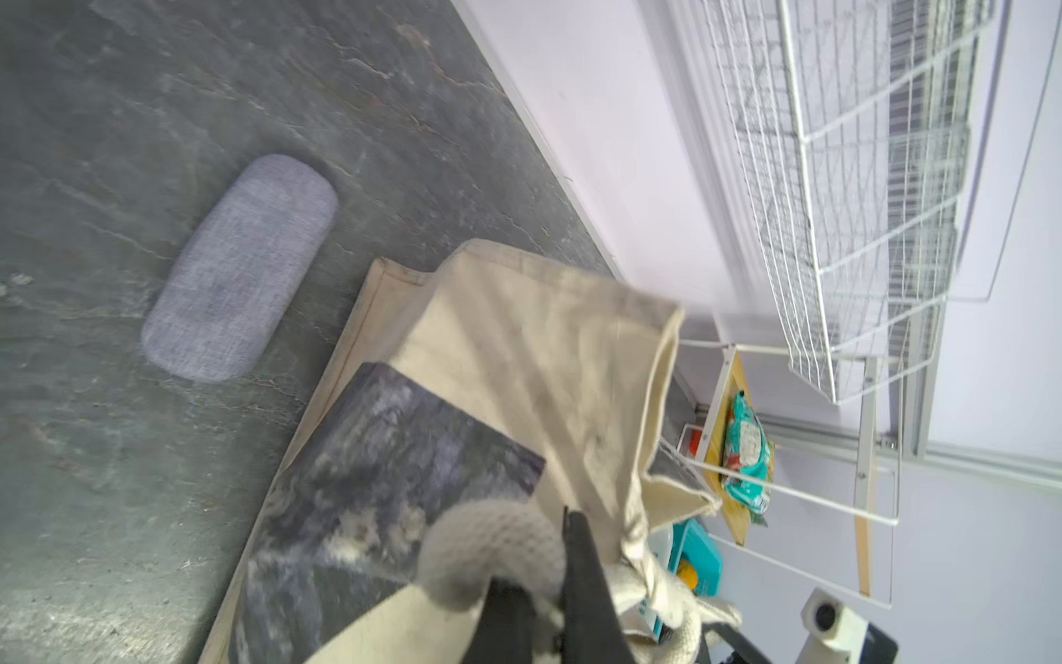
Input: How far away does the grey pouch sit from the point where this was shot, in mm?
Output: 258 millimetres
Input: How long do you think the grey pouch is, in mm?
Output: 158 millimetres
